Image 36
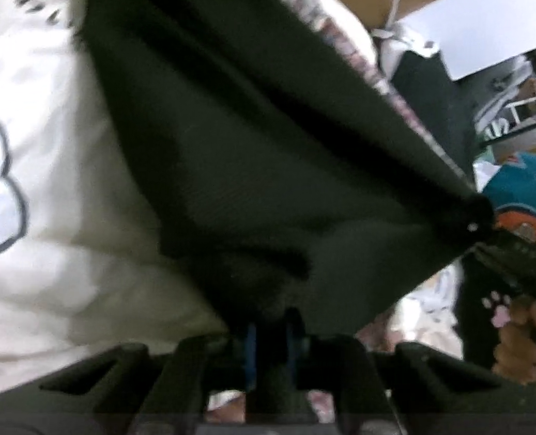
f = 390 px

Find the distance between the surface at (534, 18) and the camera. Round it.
about 20 inches

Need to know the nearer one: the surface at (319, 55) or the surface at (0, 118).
the surface at (0, 118)

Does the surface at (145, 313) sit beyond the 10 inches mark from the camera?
nope

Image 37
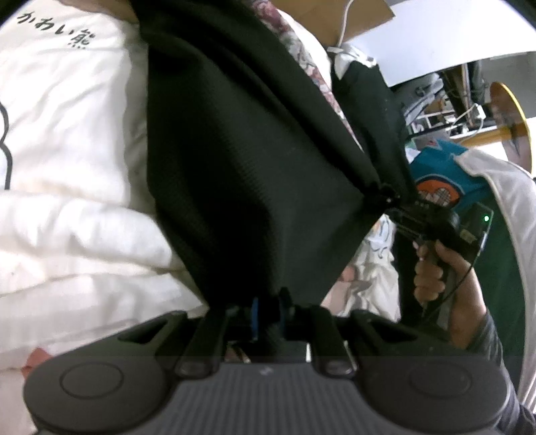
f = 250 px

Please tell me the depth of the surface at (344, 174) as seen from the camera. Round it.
about 11 inches

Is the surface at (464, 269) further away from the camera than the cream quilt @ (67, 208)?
yep

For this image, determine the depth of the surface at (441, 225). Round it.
about 10 inches

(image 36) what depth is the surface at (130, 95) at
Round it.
about 8 inches

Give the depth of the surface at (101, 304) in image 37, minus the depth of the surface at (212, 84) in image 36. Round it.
-4 inches

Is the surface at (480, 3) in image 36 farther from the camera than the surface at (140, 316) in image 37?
yep

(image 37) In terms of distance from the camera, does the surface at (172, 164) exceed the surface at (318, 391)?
yep

